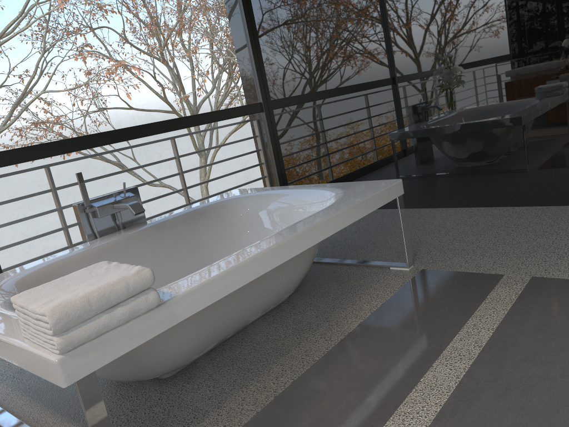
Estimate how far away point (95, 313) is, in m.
1.39
